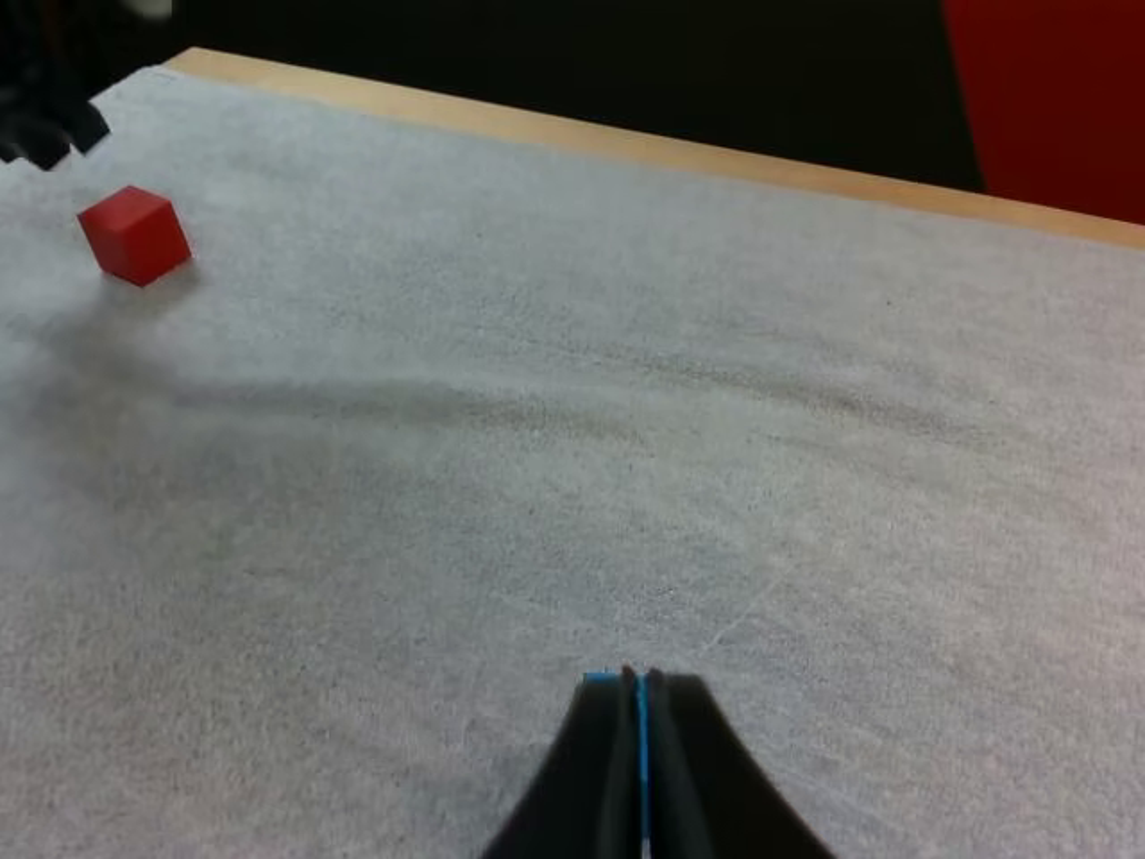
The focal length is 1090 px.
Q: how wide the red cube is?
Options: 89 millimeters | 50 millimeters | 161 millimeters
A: 50 millimeters
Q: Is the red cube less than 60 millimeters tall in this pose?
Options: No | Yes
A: Yes
